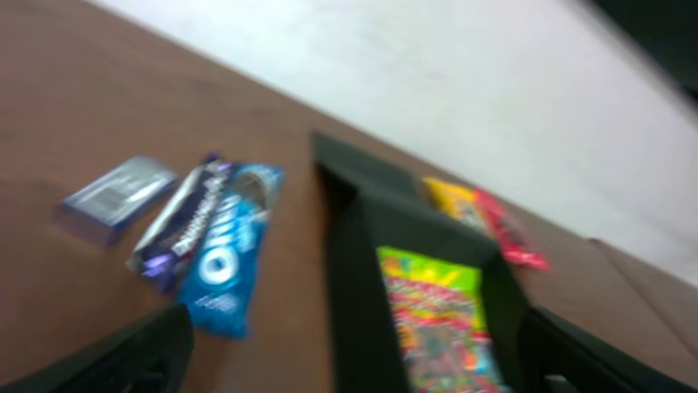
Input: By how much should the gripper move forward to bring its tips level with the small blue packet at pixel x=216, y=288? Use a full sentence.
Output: The gripper's remaining advance to be level with the small blue packet at pixel x=216, y=288 is 4.4 inches.
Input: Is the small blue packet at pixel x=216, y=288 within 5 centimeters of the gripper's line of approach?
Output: no
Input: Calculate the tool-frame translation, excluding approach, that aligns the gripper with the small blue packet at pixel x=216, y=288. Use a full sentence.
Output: To center the small blue packet at pixel x=216, y=288 on the tool axis, the gripper moves 3.5 inches left and 3.3 inches down.
